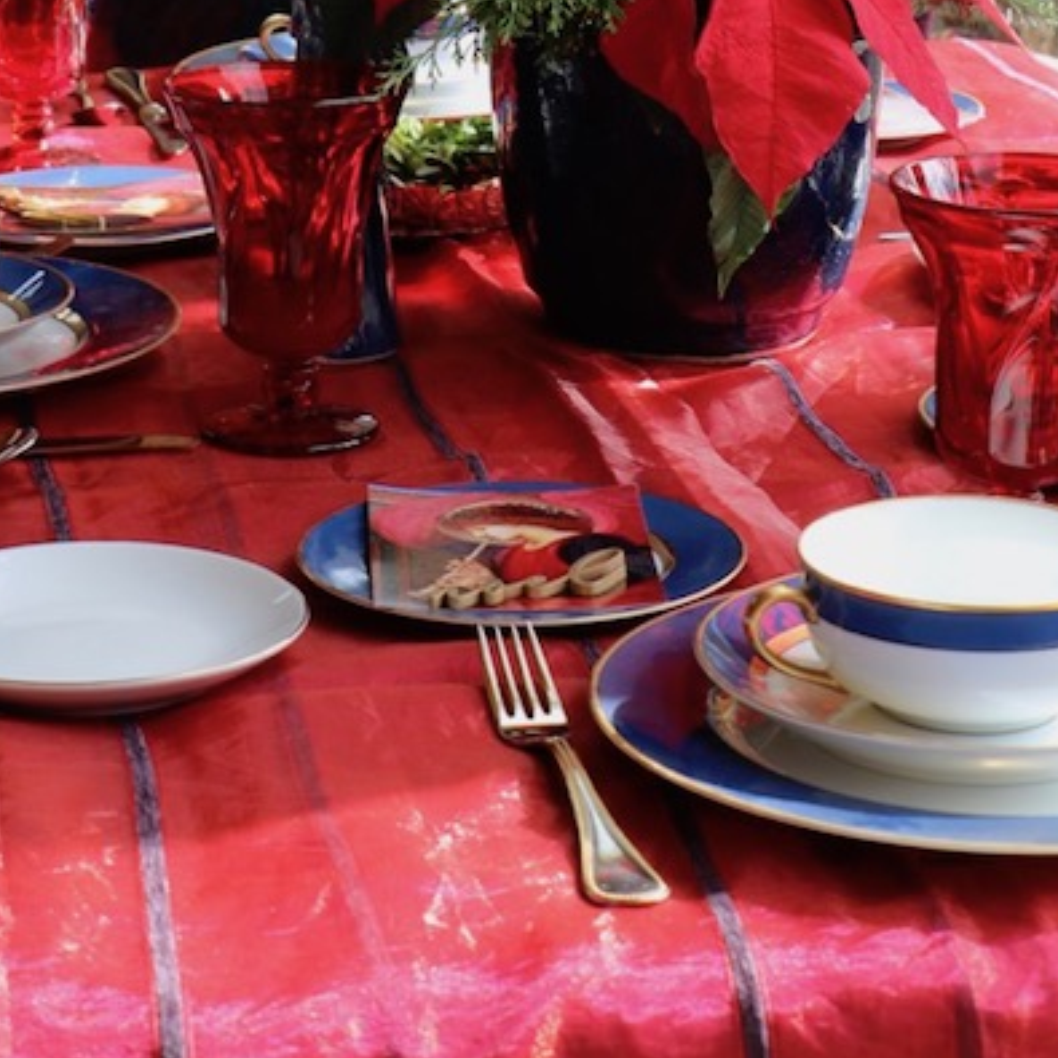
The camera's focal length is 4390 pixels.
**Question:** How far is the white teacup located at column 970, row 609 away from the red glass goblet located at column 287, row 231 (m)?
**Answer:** ~0.489 m.

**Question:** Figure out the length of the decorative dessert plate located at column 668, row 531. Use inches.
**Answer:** ~6.6 in.

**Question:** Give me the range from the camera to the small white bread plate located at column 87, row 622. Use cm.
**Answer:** ~159.0 cm.

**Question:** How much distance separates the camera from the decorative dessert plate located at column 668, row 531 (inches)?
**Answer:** ~67.2 in.

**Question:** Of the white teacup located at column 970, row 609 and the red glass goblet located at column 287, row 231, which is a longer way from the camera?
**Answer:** The red glass goblet.

